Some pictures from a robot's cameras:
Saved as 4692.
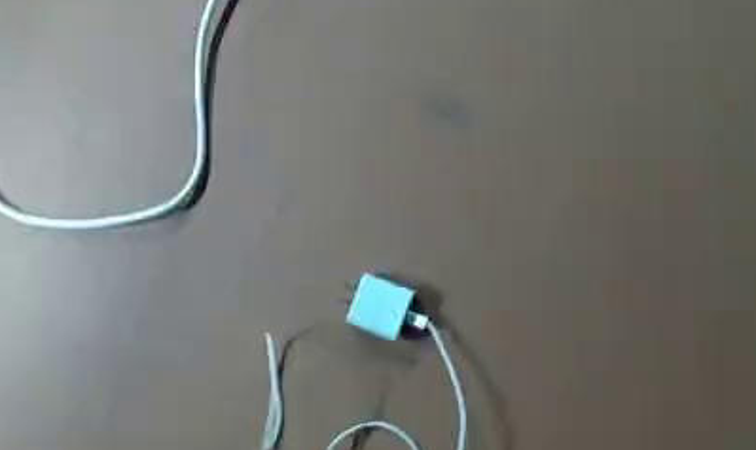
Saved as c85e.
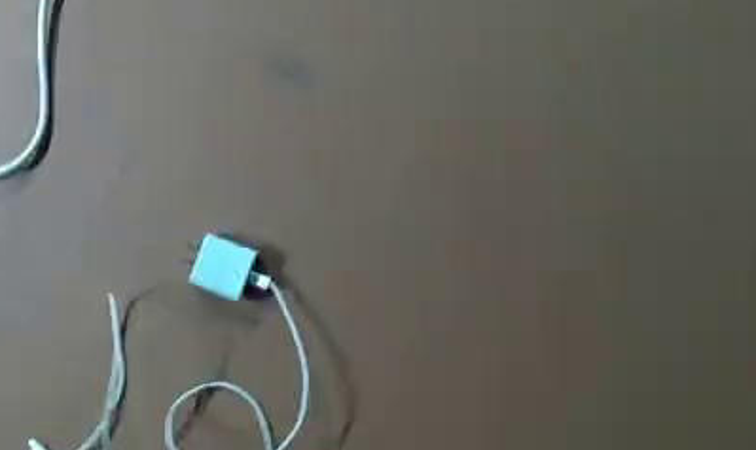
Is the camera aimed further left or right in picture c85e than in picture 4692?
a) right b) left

a

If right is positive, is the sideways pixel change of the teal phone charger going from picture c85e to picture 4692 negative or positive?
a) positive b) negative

a

